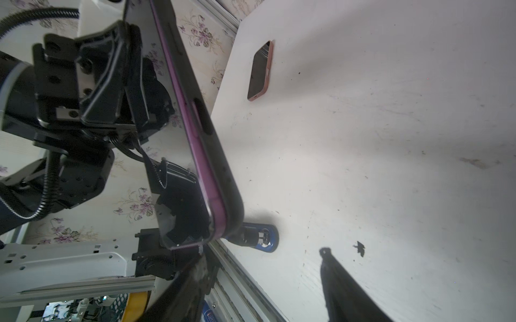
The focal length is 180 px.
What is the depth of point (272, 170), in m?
0.354
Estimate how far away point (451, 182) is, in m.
0.165
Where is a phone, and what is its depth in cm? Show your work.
Location: (262, 61)
Edges: (256, 98), (264, 44)
Span in pixels = sqrt((264 - 256)^2 + (98 - 44)^2) = 55 px
Actual span ≈ 15.4 cm
Depth = focal length * actual span / span in pixels = 180 * 15.4 / 55 = 50.4 cm
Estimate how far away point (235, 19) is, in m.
0.759
